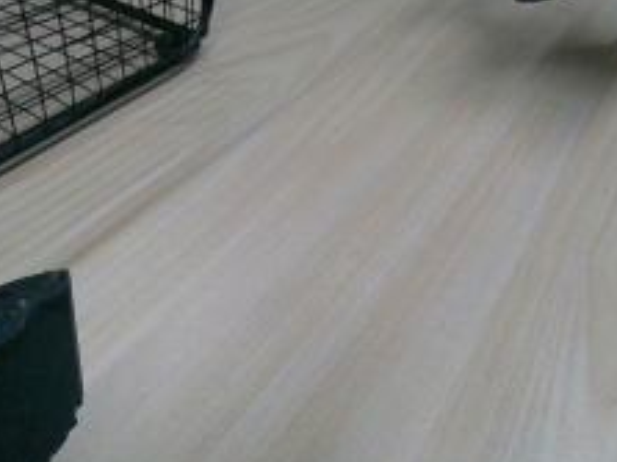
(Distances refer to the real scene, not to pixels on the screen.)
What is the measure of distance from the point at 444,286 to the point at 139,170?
0.114 meters

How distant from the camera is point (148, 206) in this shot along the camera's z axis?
0.664 feet

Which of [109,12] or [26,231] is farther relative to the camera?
[109,12]

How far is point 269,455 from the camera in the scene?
0.463 feet

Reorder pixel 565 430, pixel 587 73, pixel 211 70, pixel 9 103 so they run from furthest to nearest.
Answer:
pixel 587 73 → pixel 211 70 → pixel 9 103 → pixel 565 430

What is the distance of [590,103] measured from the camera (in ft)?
0.938

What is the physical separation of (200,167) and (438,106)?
0.114 m

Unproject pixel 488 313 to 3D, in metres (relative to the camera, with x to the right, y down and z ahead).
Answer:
(0.054, 0.025, 0.181)

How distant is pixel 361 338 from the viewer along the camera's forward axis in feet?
0.558

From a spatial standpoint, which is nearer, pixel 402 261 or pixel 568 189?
pixel 402 261

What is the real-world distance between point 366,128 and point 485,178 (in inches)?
2.08

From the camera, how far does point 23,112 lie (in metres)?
0.234

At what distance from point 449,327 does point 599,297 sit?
2.11 inches

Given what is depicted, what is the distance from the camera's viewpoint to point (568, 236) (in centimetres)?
21.2

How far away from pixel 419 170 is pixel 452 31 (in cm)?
13.5

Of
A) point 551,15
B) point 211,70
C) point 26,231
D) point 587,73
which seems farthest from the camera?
point 551,15

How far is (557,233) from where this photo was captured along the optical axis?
0.699 ft

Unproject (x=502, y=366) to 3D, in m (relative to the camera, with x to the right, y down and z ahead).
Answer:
(0.054, 0.038, 0.167)

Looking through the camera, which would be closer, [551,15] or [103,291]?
[103,291]

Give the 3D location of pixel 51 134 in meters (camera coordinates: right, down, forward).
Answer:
(-0.094, -0.035, 0.220)

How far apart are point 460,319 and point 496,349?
14 mm

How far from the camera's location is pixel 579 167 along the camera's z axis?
0.803ft

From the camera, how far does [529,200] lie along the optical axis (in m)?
0.225
